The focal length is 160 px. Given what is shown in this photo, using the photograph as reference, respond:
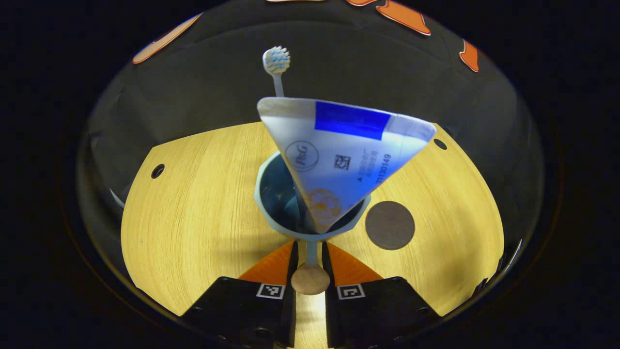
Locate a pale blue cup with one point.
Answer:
(278,197)

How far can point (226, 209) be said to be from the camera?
23.7 cm

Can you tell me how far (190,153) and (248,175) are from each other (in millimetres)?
203

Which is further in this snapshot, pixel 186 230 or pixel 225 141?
pixel 225 141

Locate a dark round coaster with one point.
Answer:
(390, 225)

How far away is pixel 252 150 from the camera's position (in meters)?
0.312

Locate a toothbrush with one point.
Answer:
[276, 63]

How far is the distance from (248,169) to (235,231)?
5.45 inches

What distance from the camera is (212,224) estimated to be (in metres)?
0.219

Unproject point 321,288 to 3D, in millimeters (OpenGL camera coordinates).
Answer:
(8, -78, -73)

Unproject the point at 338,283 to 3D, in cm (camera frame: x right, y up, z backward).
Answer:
(1.8, -7.3, -7.2)

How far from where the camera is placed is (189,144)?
32.3 centimetres

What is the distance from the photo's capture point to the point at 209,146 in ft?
1.047

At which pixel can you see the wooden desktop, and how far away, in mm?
(193, 208), 236 mm

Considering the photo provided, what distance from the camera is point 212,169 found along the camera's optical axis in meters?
0.289

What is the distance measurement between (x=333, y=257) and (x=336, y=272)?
0.072ft

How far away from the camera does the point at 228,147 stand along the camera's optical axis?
1.045 ft

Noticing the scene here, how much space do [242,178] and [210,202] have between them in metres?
0.083

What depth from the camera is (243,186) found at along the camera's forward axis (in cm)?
26.7

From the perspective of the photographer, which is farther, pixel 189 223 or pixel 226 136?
pixel 226 136

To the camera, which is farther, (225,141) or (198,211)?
(225,141)
